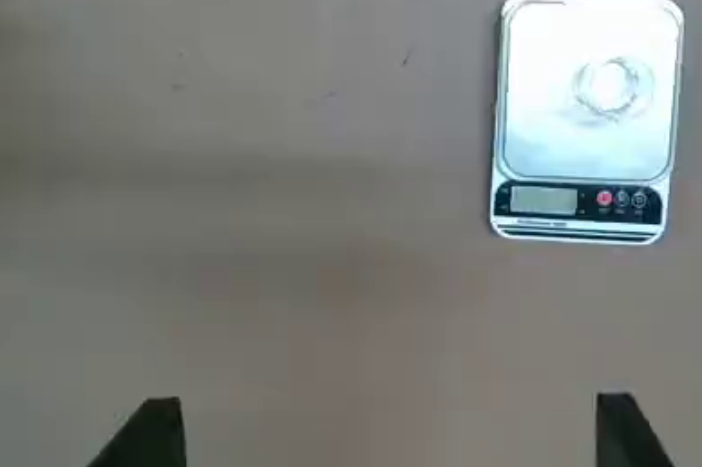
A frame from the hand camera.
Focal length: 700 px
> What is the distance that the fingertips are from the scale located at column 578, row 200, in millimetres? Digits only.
445
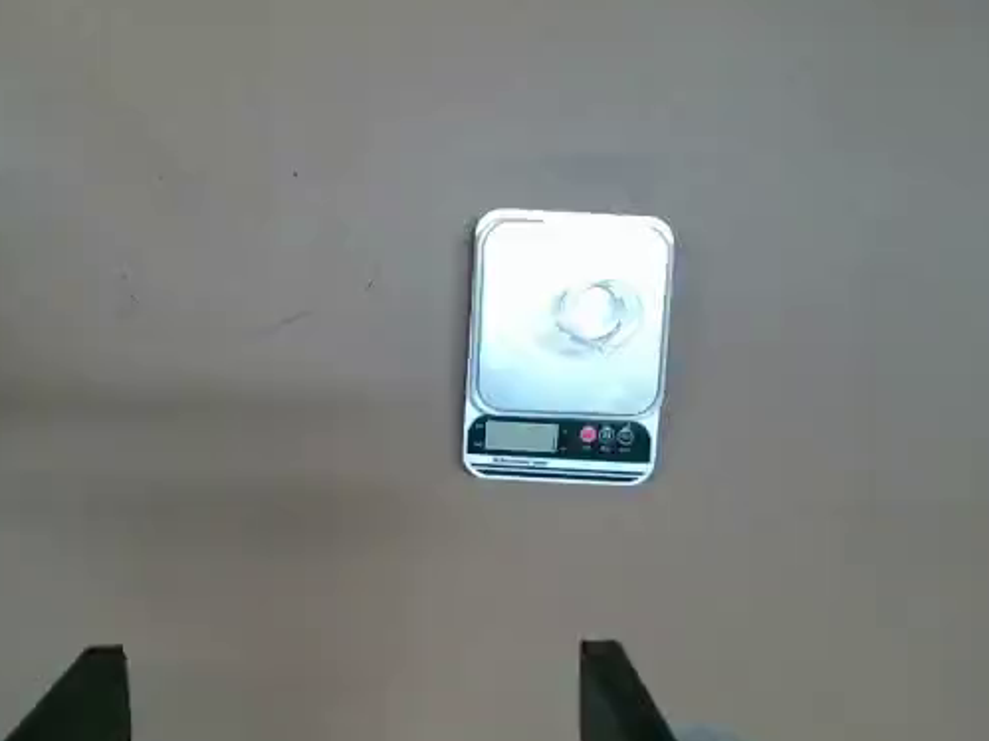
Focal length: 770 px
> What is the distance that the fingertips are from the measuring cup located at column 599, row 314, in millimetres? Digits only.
447
